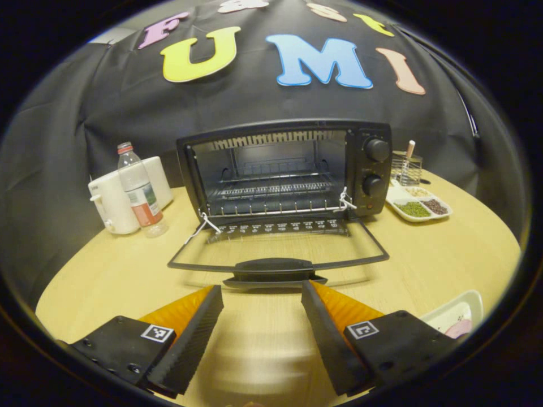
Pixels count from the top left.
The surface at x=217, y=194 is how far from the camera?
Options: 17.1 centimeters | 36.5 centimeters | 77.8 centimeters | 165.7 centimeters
36.5 centimeters
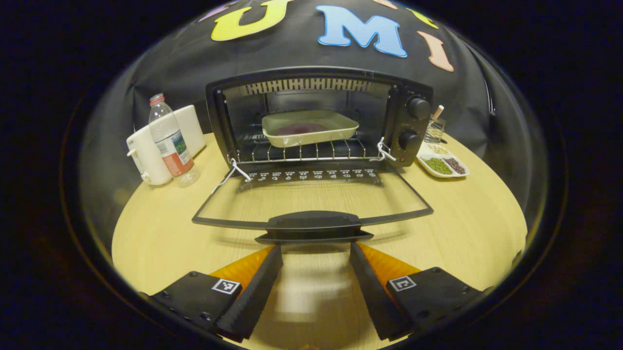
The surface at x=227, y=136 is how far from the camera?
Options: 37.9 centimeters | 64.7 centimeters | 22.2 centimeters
22.2 centimeters
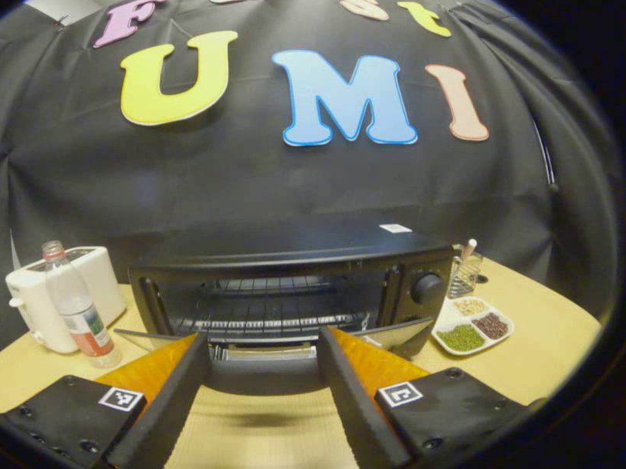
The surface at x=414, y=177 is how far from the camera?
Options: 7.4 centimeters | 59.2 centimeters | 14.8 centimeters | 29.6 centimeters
59.2 centimeters
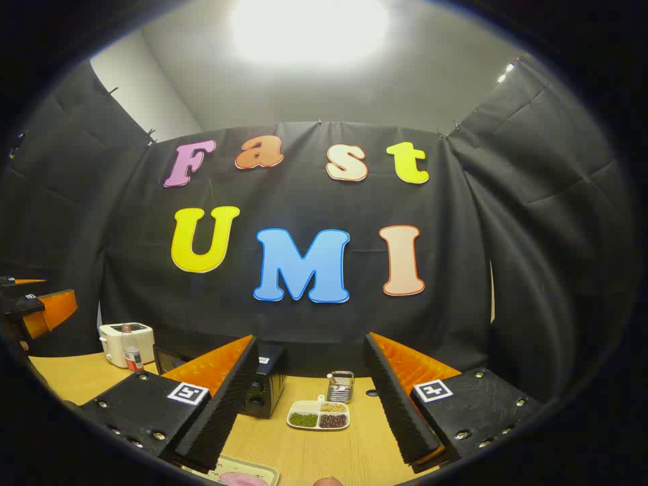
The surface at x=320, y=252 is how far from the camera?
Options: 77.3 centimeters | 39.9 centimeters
77.3 centimeters
